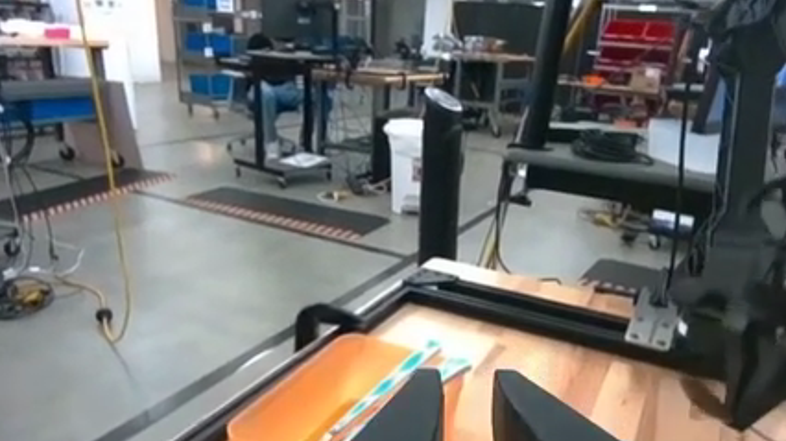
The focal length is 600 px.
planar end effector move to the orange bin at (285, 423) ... 11.8 cm left, 21.6 cm down.
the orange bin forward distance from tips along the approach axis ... 32.8 cm.
